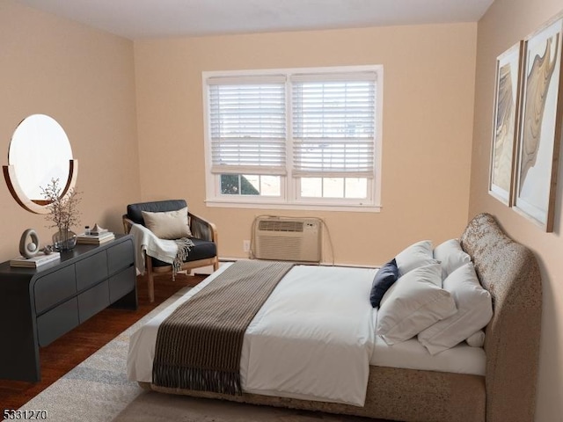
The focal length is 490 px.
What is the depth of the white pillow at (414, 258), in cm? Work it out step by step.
Edges: (396, 265), (433, 247)
Actual size ≈ 26.9 cm
Size in pixels = √((433 - 396)² + (265 - 247)²) = 41 px
Distance from the camera = focal length · actual size / size in pixels = 490 · 26.9 / 41 = 321.5 cm
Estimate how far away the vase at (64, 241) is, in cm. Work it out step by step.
Edges: (52, 240), (76, 240)
Actual size ≈ 18.5 cm
Size in pixels = 76 - 52 = 24 px
Distance from the camera = focal length · actual size / size in pixels = 490 · 18.5 / 24 = 377.7 cm
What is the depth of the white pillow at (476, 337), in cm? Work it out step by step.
Edges: (465, 340), (484, 340)
Actual size ≈ 9.8 cm
Size in pixels = 484 - 465 = 19 px
Distance from the camera = focal length · actual size / size in pixels = 490 · 9.8 / 19 = 252.7 cm
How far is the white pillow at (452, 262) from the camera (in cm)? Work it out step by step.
Edges: (442, 276), (470, 257)
Actual size ≈ 22.1 cm
Size in pixels = √((470 - 442)² + (276 - 257)²) = 34 px
Distance from the camera = focal length · actual size / size in pixels = 490 · 22.1 / 34 = 318.5 cm
